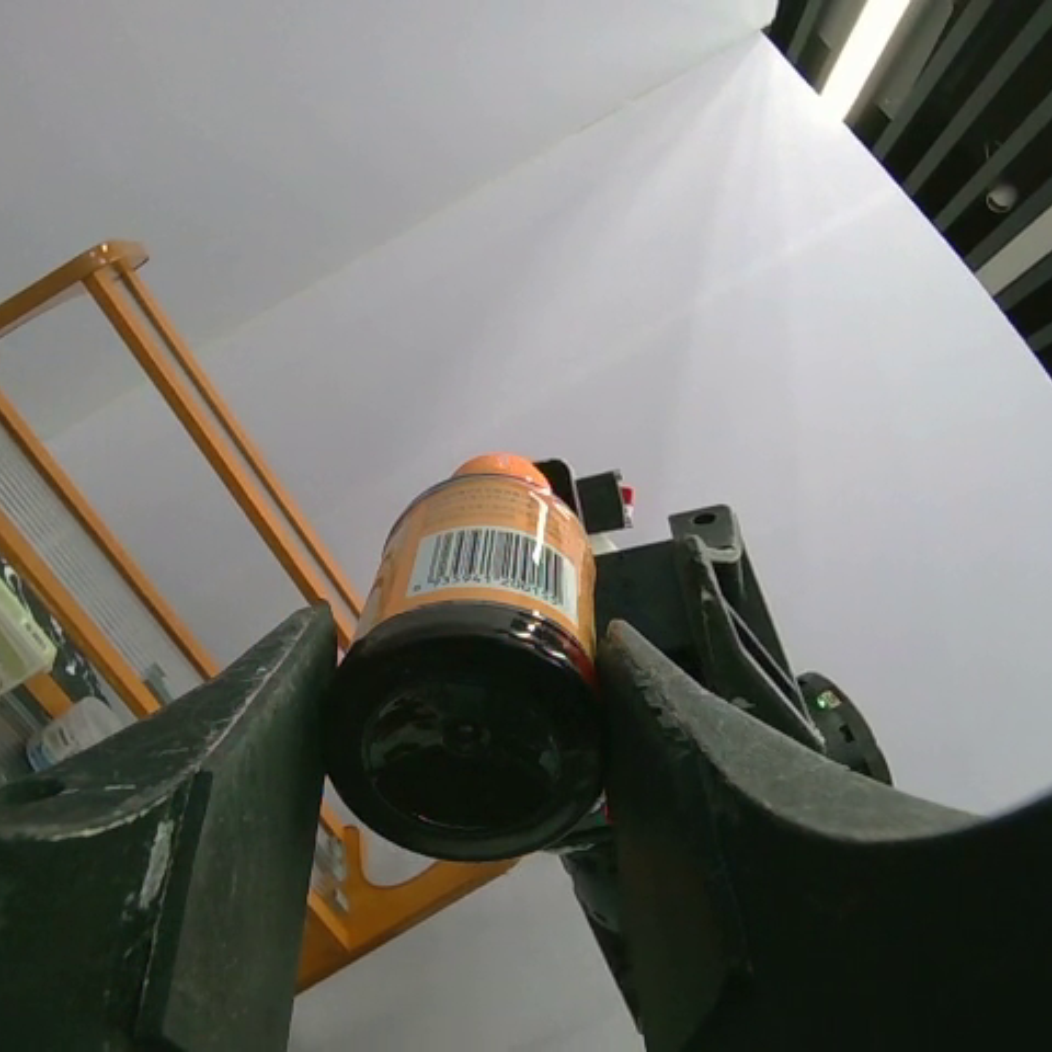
Operator: To grasp the orange-capped bottle, what opening width is needed, in cm?
Robot: ~3.7 centimetres
